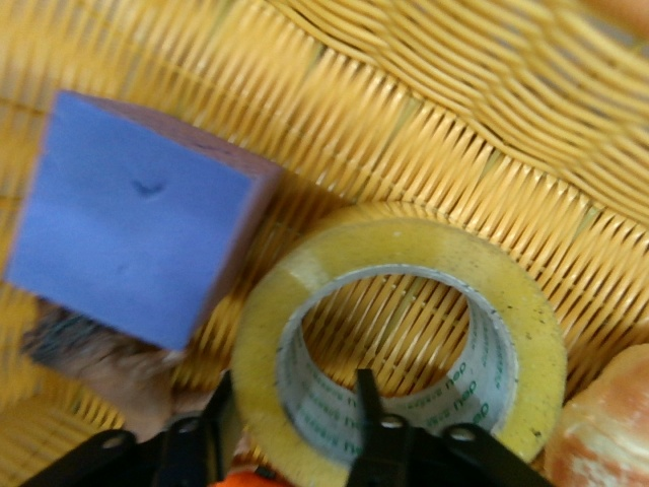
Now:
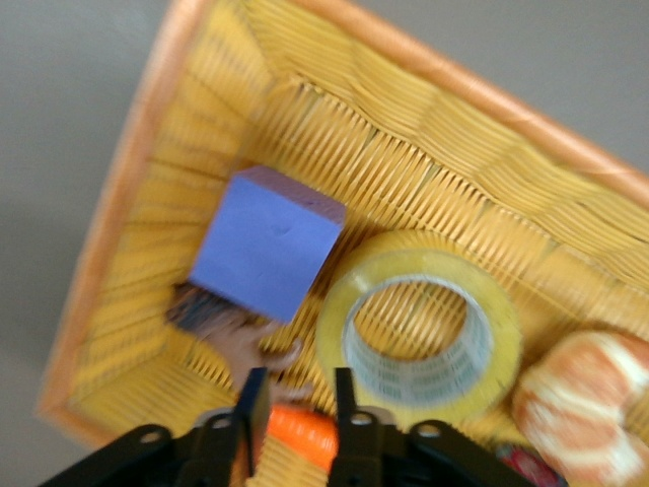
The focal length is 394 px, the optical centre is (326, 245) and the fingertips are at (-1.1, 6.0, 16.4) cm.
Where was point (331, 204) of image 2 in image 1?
[253, 159]
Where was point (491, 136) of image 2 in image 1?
[509, 8]
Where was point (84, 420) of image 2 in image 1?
out of view
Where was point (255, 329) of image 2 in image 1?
[151, 357]
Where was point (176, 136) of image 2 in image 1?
out of view
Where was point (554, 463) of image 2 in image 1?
out of view
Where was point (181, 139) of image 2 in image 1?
out of view
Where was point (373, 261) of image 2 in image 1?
[315, 243]
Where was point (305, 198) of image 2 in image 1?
[202, 142]
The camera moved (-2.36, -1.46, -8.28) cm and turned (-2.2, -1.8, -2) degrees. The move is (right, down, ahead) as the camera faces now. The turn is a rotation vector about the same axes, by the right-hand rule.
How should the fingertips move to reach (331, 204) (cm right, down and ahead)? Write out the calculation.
In image 1: (253, 159)
Lens distortion: small
Without the rotation = (253, 159) rotated by (2.2, 1.8, 2) degrees = (268, 141)
Disparity in x = 268 - 331 = -63 px
Pixels from centre = 268 - 326 = -58 px
Depth = (focal length · move right - pixels from centre · move ahead) / disparity = (394 · (-2.36) - (-58) · (-8.28)) / (-63) = (-929.84 - 480.24) / (-63) = -1410.08 / (-63) = 22.4 cm
Right of the camera = (x - centre x) · depth / focal length = (331 - 326) · 22.4 / 394 = 0.3 cm
Down from the camera = (y - centre y) · depth / focal length = (204 - 245) · 22.4 / 394 = -2.3 cm
From the fingertips = (right, down, depth) - fingertips = (0.3, -2.3, 22.4) - (-1.1, 6.0, 16.4) = (1.4, -8.3, 6.0) cm
Between the fingers? no
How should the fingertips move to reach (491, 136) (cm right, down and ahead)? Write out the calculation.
In image 1: (509, 8)
Lens distortion: small
Without the rotation = (509, 8) rotated by (2.2, 1.8, 2) degrees = (538, -10)
Disparity in y = -10 - 136 = -146 px
Pixels from centre = -10 - 245 = -255 px
Depth = (focal length · move down - pixels from centre · move ahead) / disparity = (394 · (-1.46) - (-255) · (-8.28)) / (-146) = (-575.24 - 2111.4) / (-146) = -2686.64 / (-146) = 18.4 cm
Right of the camera = (x - centre x) · depth / focal length = (491 - 326) · 18.4 / 394 = 7.7 cm
Down from the camera = (y - centre y) · depth / focal length = (136 - 245) · 18.4 / 394 = -5.1 cm
From the fingertips = (right, down, depth) - fingertips = (7.7, -5.1, 18.4) - (-1.1, 6.0, 16.4) = (8.8, -11.1, 2.0) cm
Between the fingers? no
